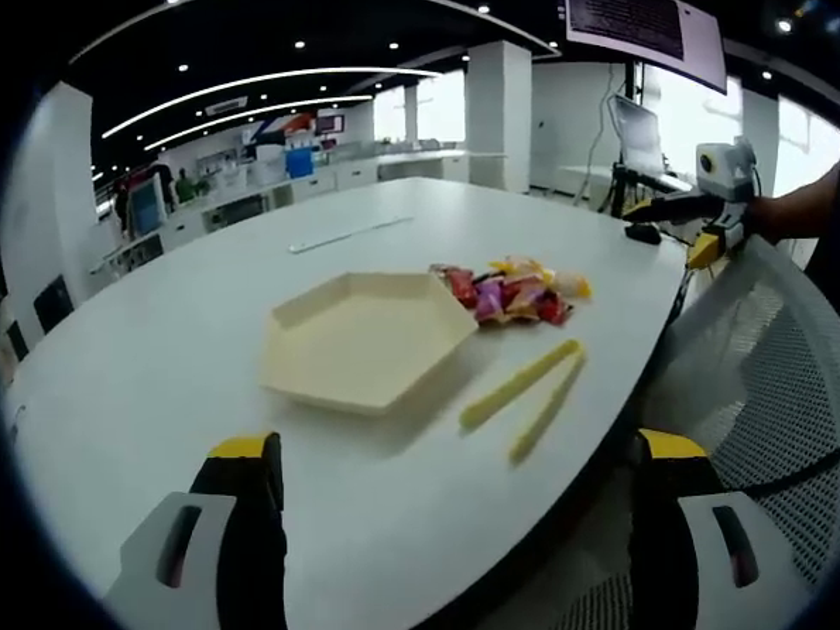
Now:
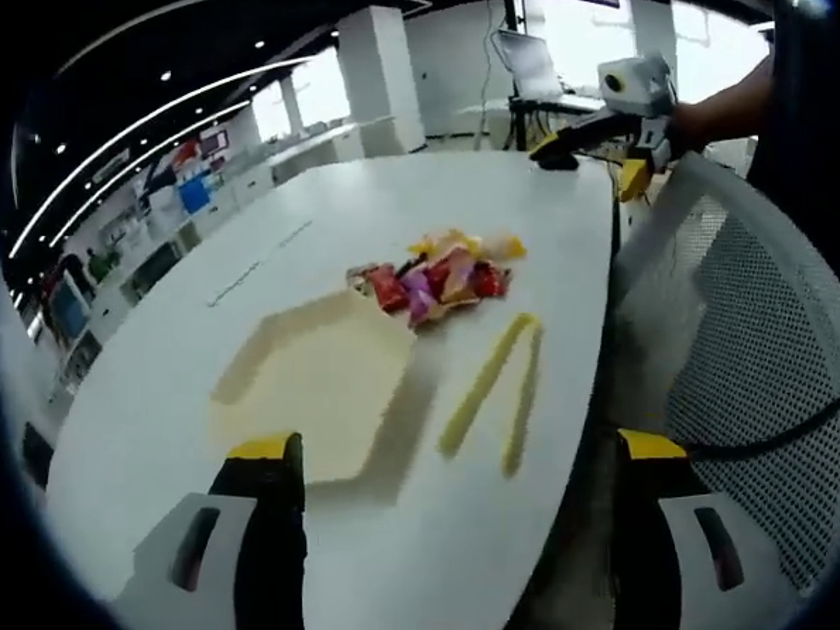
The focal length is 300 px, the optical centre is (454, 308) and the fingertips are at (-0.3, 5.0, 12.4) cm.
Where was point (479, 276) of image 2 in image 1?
[545, 301]
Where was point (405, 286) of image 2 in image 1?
[479, 290]
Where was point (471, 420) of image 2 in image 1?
[498, 409]
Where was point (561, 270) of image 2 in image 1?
[618, 319]
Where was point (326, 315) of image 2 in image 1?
[403, 289]
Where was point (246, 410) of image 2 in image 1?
[300, 340]
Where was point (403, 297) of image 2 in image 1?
[473, 297]
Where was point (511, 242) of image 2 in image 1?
[580, 282]
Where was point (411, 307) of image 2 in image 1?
[478, 306]
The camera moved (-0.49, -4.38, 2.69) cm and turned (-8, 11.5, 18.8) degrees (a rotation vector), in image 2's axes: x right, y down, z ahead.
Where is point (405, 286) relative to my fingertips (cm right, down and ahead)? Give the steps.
In image 1: (479, 290)
Lens distortion: small
With the camera's turn undone = (479, 290) rotated by (8, -11.5, -18.8) degrees = (405, 250)
Parallax in y = 250 - 286 = -36 px
Pixels from centre = 250 - 308 = -58 px
Depth = (focal length * move down - pixels from centre * move ahead) / parallax = (300 * (-4.38) - (-58) * 2.69) / (-36) = (-1314 - (-156.02)) / (-36) = -1157.98 / (-36) = 32.2 cm
Right of the camera = (x - centre x) * depth / focal length = (405 - 454) * 32.2 / 300 = -5.3 cm
Down from the camera = (y - centre y) * depth / focal length = (286 - 308) * 32.2 / 300 = -2.4 cm
From the fingertips = (right, down, depth) - fingertips = (-5.3, -2.4, 32.2) - (-0.3, 5.0, 12.4) = (-5.0, -7.4, 19.8) cm
Between the fingers? no
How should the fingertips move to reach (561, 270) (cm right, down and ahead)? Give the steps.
In image 1: (618, 319)
Lens distortion: too large to triangulate
Depth: about 32.3 cm
Right of the camera: about 12.1 cm
Down from the camera: about -4.3 cm
From the fingertips = (right, down, depth) - fingertips = (12.1, -4.3, 32.3) - (-0.3, 5.0, 12.4) = (12.4, -9.3, 19.9) cm
Between the fingers? no
